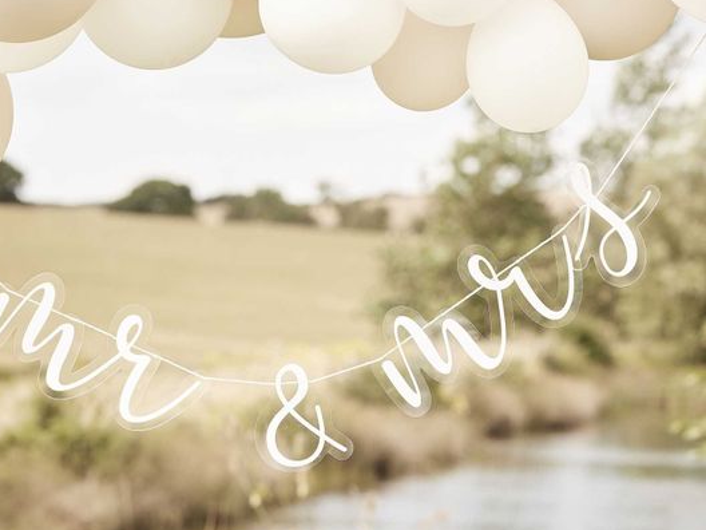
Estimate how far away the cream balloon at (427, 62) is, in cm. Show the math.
Opposite edges: (411, 13), (411, 111)
Physical size ~ 16.8 cm
Apparent size = 111 - 13 = 98 px
Focal length ~ 1690 px
Distance = focal length * physical size / apparent size = 1690 * 16.8 / 98 = 289.7 cm
